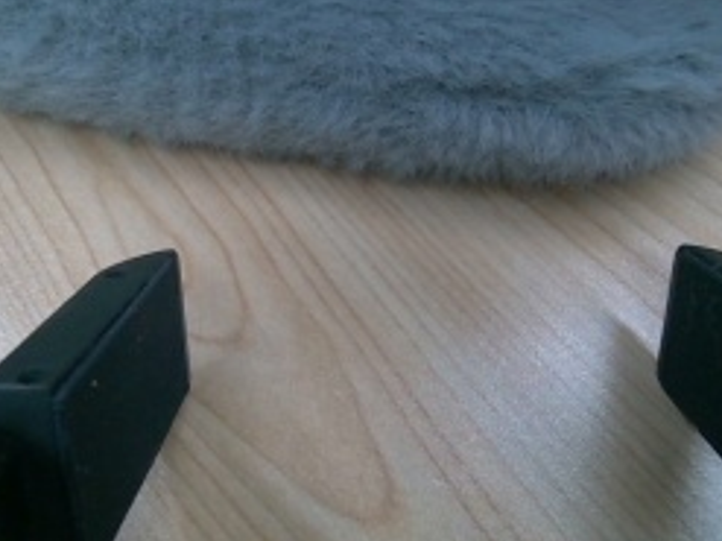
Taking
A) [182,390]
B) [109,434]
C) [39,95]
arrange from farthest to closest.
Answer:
[39,95] > [182,390] > [109,434]

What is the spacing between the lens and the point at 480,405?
10.1 centimetres

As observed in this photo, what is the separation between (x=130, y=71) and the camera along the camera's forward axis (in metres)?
0.109

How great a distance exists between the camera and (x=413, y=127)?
0.107 metres

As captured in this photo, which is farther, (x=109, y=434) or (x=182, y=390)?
(x=182, y=390)

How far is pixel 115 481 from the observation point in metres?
0.068

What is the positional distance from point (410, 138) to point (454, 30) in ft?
0.064

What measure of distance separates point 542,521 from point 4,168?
11.4 cm

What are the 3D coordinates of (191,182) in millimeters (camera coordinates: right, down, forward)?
(-32, -17, 120)

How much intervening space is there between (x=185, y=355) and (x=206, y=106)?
45 millimetres

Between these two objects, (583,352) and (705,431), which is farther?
(583,352)

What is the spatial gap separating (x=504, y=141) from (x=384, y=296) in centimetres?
3.3

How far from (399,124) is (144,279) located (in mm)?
51

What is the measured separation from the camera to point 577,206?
0.117 meters

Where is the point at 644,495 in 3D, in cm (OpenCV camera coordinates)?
(4.2, 3.3, 9.5)

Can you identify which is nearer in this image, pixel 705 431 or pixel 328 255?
pixel 705 431

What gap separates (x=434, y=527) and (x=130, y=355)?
0.050m

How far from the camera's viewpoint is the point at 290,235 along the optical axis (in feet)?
0.377

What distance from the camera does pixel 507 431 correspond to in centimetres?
9.9

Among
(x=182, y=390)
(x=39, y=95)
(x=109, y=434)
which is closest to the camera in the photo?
(x=109, y=434)

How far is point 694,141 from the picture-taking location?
0.107 meters

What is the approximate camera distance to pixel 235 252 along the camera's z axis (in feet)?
0.372

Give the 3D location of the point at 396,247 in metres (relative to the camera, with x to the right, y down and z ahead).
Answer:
(0.006, -0.004, 0.114)
